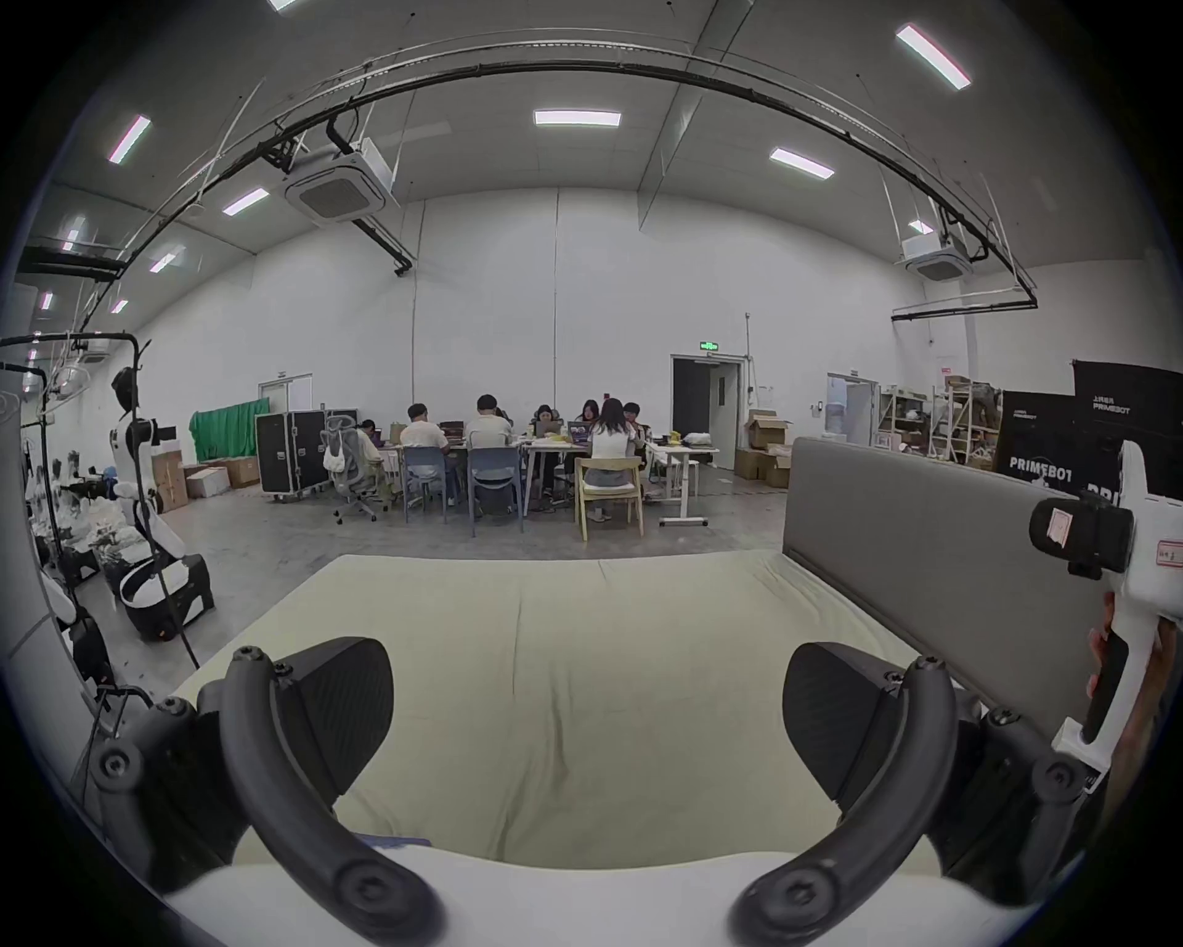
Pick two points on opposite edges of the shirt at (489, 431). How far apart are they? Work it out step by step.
Real size ≈ 43.5 cm
Endpoints: (464, 431), (511, 431)
Size in pixels = 511 − 464 = 47 px
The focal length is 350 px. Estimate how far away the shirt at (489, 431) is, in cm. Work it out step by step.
Distance = focal length × real size ÷ size in pixels = 350 × 43.5 ÷ 47 = 323.9 cm
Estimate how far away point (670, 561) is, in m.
1.37
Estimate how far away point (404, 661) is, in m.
0.72
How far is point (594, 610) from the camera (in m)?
1.02
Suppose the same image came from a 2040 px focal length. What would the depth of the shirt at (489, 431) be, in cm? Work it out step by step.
Distance = focal length × real size ÷ size in pixels = 2040 × 43.5 ÷ 47 = 1888.1 cm
